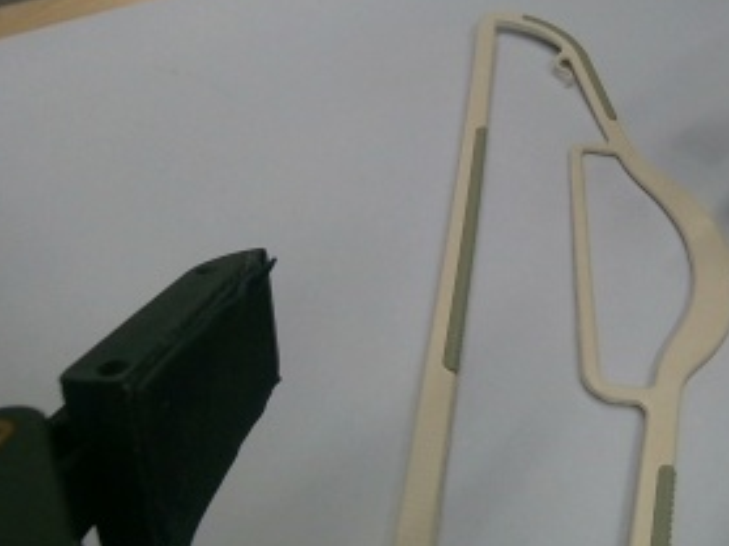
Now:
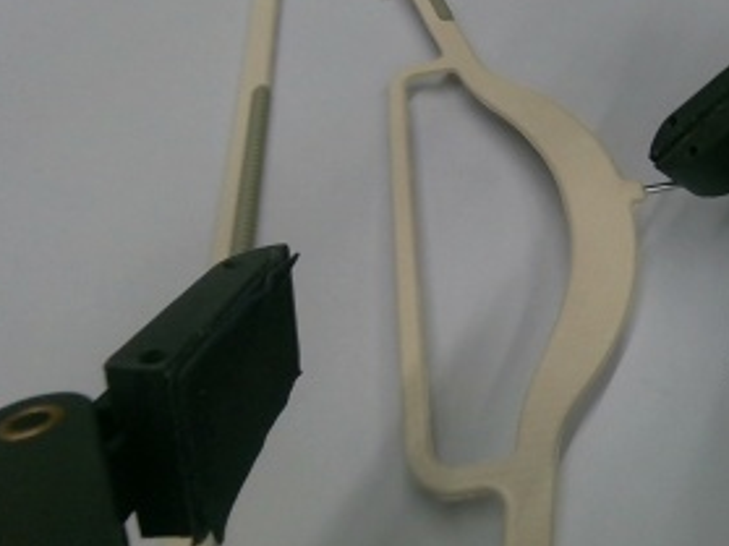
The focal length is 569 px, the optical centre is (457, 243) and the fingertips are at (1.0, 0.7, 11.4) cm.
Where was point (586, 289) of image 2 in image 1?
[704, 304]
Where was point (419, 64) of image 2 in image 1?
[591, 144]
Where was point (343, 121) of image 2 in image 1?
[537, 165]
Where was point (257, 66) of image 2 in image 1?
[478, 113]
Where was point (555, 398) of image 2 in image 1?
[680, 362]
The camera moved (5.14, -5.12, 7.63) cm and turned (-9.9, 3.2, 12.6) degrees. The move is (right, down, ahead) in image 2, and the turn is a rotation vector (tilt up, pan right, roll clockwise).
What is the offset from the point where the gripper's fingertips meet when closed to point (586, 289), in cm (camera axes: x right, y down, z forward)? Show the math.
Match in image 1: (704, 304)
Lens distortion: small
Without the rotation = (704, 304) rotated by (9.9, -3.2, -12.6) degrees = (665, 155)
Disparity in y = 155 − 289 = -134 px
Pixels from centre = 155 − 243 = -88 px
Depth = (focal length × move down − pixels from centre × move ahead) / disparity = (569 × (-5.12) − (-88) × 7.63) / (-134) = (-2913.28 − (-671.44)) / (-134) = -2241.84 / (-134) = 16.7 cm
Right of the camera = (x − centre x) × depth / focal length = (586 − 457) × 16.7 / 569 = 3.8 cm
Down from the camera = (y − centre y) × depth / focal length = (289 − 243) × 16.7 / 569 = 1.4 cm
Offset = (right, down, depth) − fingertips = (3.8, 1.4, 16.7) − (1.0, 0.7, 11.4) = (2.8, 0.7, 5.3) cm
Between the fingers? no
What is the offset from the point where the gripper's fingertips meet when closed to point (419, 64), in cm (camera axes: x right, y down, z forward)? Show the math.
Match in image 1: (591, 144)
Lens distortion: small
Without the rotation = (591, 144) rotated by (9.9, -3.2, -12.6) degrees = (527, 16)
Disparity in x = 527 − 419 = 108 px
Pixels from centre = 527 − 457 = 70 px
Depth = (focal length × move right − pixels from centre × move ahead) / disparity = (569 × 5.14 − 70 × 7.63) / 108 = (2924.66 − 534.1) / 108 = 2390.56 / 108 = 22.1 cm
Right of the camera = (x − centre x) × depth / focal length = (419 − 457) × 22.1 / 569 = -1.5 cm
Down from the camera = (y − centre y) × depth / focal length = (64 − 243) × 22.1 / 569 = -7.0 cm
Offset = (right, down, depth) − fingertips = (-1.5, -7.0, 22.1) − (1.0, 0.7, 11.4) = (-2.5, -7.7, 10.7) cm
Between the fingers? no
